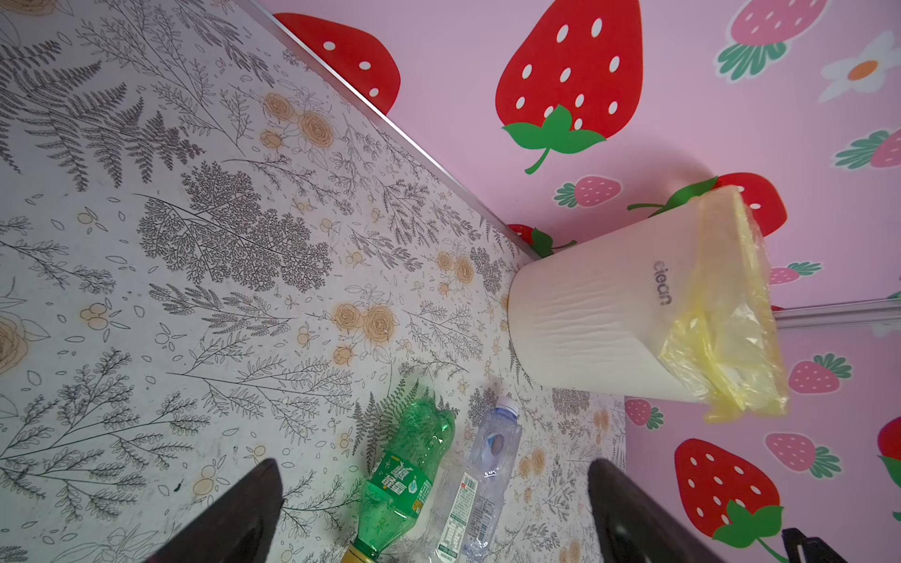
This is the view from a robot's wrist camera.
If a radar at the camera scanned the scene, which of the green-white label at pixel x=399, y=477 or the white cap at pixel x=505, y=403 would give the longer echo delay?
the white cap

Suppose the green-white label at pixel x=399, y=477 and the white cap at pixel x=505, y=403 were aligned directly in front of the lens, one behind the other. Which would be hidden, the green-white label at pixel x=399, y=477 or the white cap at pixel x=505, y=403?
the white cap

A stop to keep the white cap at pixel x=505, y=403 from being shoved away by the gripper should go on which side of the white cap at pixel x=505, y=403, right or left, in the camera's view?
right

